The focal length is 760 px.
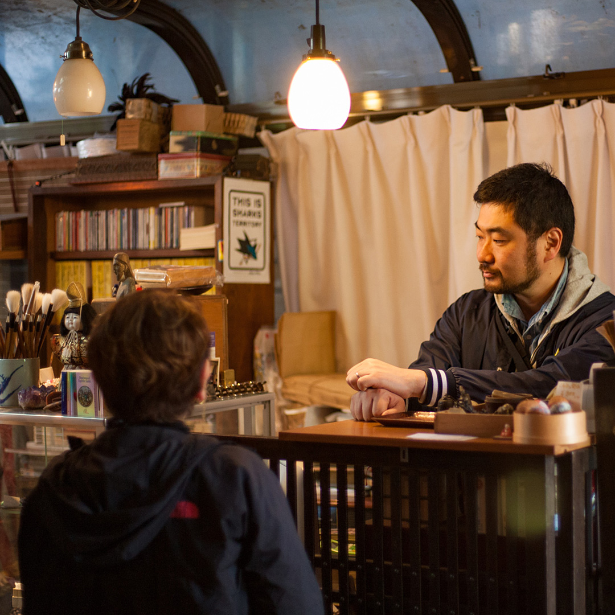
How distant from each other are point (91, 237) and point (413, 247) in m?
1.96

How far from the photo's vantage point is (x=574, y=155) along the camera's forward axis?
144 inches

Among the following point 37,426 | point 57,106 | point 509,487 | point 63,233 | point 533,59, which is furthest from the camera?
point 63,233

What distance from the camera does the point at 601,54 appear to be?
3.83 m

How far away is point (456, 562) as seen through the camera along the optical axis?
1.48 metres

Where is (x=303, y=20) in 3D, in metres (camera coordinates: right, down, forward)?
(-0.02, -1.67, 4.41)

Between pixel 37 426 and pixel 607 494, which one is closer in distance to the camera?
pixel 607 494

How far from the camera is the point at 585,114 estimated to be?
3.63 metres

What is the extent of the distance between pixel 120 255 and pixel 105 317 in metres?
1.36

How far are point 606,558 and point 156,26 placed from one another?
12.7 ft

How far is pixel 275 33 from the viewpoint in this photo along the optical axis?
4516 mm

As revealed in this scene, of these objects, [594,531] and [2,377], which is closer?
[594,531]

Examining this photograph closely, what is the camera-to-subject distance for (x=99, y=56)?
16.6ft

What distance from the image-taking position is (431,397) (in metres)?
1.99

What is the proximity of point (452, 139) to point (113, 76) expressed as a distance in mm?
2454

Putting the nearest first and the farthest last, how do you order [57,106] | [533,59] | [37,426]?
1. [37,426]
2. [57,106]
3. [533,59]

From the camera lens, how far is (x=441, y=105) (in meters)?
4.01

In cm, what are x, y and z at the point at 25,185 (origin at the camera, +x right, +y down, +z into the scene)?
(-184, -79, 495)

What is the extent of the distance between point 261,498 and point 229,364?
120 inches

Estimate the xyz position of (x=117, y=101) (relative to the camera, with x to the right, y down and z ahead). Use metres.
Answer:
(-1.28, -1.38, 5.11)

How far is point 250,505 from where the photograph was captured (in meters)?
1.06

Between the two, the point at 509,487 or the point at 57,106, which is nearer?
the point at 509,487

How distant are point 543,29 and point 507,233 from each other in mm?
2080
